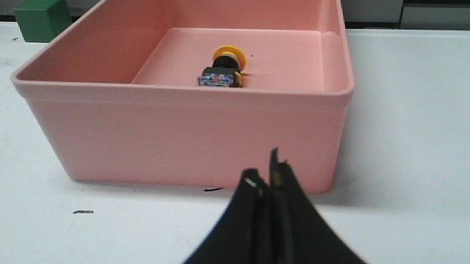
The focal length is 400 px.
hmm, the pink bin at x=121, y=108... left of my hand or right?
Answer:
left
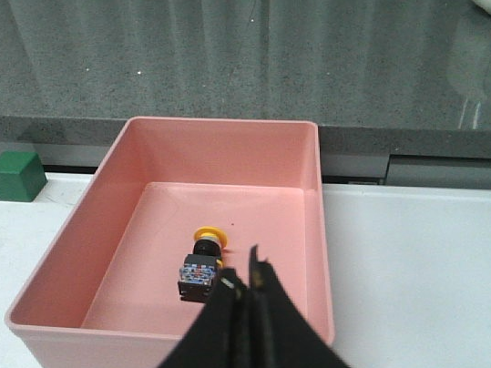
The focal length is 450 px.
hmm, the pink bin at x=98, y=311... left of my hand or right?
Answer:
left
